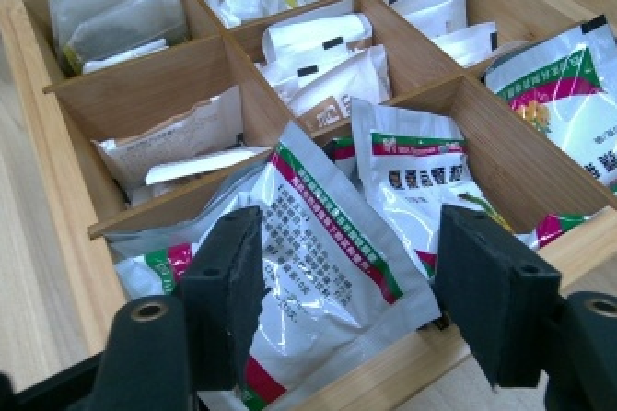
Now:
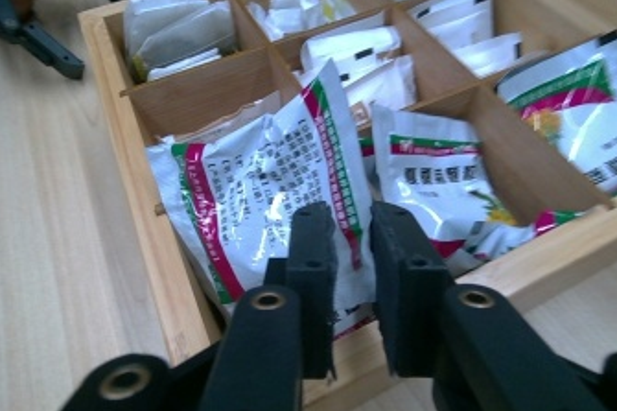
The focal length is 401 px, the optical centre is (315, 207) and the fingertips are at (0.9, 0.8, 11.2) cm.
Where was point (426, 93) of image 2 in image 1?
[401, 86]
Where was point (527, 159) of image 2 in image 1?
[519, 156]
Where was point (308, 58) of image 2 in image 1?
[270, 47]
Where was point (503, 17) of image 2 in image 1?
[477, 5]
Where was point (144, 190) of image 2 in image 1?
[74, 209]
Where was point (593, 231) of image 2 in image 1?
[605, 236]
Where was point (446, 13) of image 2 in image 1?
out of view
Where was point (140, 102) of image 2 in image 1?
[71, 100]
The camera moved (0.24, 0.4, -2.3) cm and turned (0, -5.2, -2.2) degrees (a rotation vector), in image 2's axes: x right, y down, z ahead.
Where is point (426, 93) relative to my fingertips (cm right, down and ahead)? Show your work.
In image 1: (401, 86)
Lens distortion: small
With the camera's turn undone = (401, 86) rotated by (0, 5.2, 2.2) degrees = (445, 87)
Shift in x = 445 - 426 = 19 px
Pixels from centre = 445 - 315 = 130 px
Depth = (focal length * move right - pixels from centre * move ahead) / shift = (401 * 0.24 - 130 * (-2.3)) / 19 = (96.24 - (-299)) / 19 = 395.24 / 19 = 20.8 cm
Right of the camera = (x - centre x) * depth / focal length = (426 - 315) * 20.8 / 401 = 5.8 cm
Down from the camera = (y - centre y) * depth / focal length = (93 - 207) * 20.8 / 401 = -5.9 cm
From the fingertips = (right, down, depth) - fingertips = (5.8, -5.9, 20.8) - (0.9, 0.8, 11.2) = (4.9, -6.7, 9.6) cm
Between the fingers? no
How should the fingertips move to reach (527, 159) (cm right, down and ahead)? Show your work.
In image 1: (519, 156)
Lens distortion: small
With the camera's turn undone = (519, 156) rotated by (0, 5.2, 2.2) degrees = (569, 162)
Shift in x = 569 - 527 = 42 px
Pixels from centre = 569 - 315 = 254 px
Depth = (focal length * move right - pixels from centre * move ahead) / shift = (401 * 0.24 - 254 * (-2.3)) / 42 = (96.24 - (-584.2)) / 42 = 680.44 / 42 = 16.2 cm
Right of the camera = (x - centre x) * depth / focal length = (527 - 315) * 16.2 / 401 = 8.6 cm
Down from the camera = (y - centre y) * depth / focal length = (159 - 207) * 16.2 / 401 = -1.9 cm
From the fingertips = (right, down, depth) - fingertips = (8.6, -1.9, 16.2) - (0.9, 0.8, 11.2) = (7.7, -2.7, 5.0) cm
Between the fingers? no
